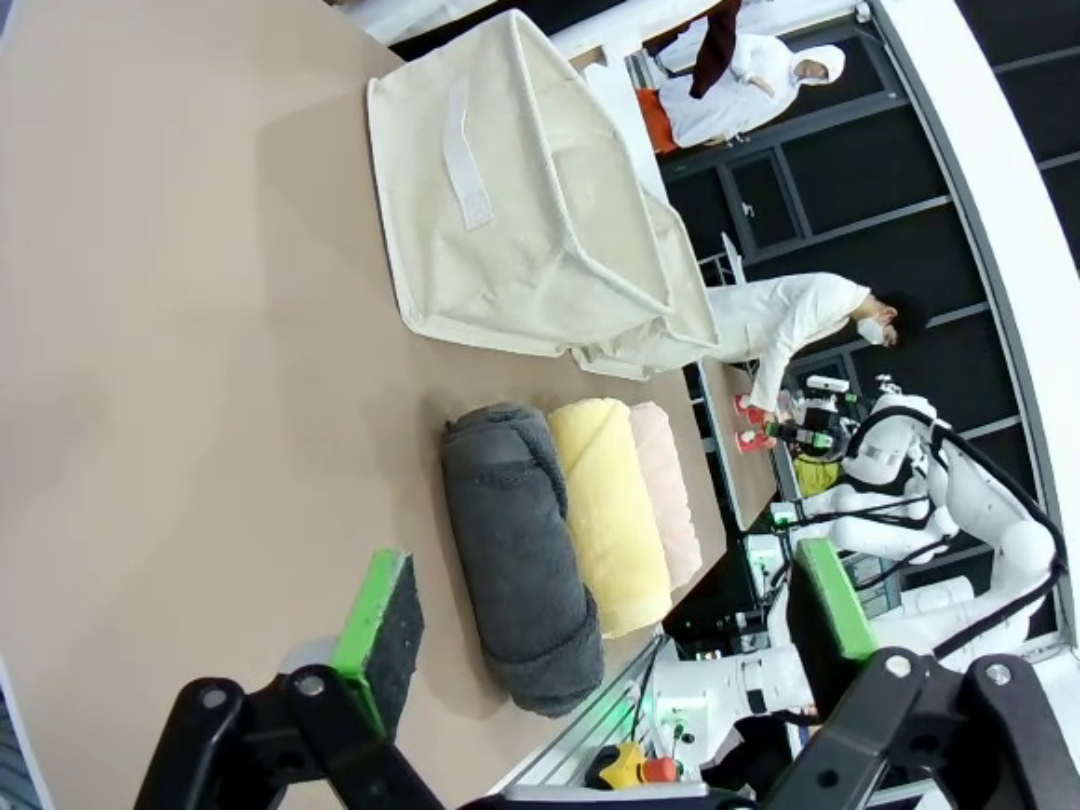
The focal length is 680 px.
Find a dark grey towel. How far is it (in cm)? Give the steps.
Pixel: (522, 552)
Endpoints: (465, 576), (573, 549)
Size in pixels = √((573 - 465)² + (576 - 549)²) = 111 px
True size ≈ 7.4 cm
Distance = focal length × true size / size in pixels = 680 × 7.4 / 111 = 45.3 cm
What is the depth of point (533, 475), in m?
0.428
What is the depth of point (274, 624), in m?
0.277
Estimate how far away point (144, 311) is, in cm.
25.6
